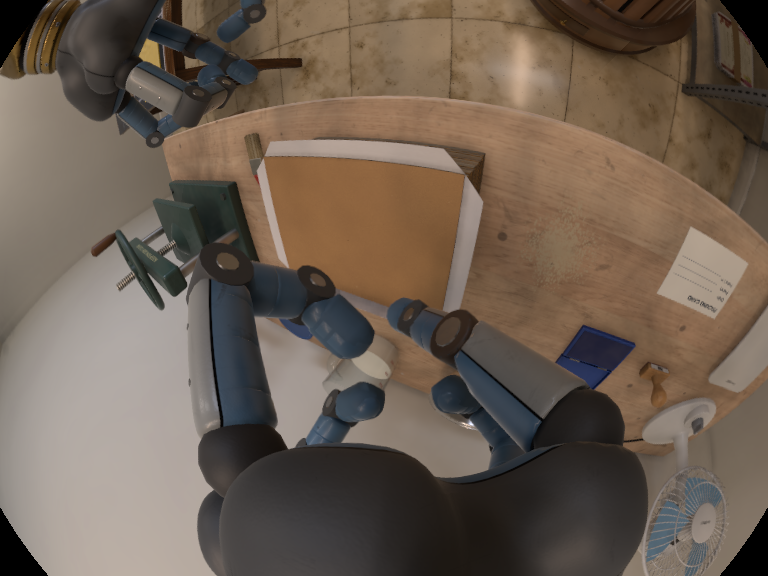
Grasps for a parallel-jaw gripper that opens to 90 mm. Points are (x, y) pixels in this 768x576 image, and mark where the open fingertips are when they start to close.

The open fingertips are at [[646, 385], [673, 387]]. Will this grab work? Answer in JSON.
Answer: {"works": true}

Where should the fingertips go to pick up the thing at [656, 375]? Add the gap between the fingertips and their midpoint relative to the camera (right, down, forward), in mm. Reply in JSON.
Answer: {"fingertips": [[644, 391], [669, 389]], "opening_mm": 53, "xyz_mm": [442, 166, 244]}

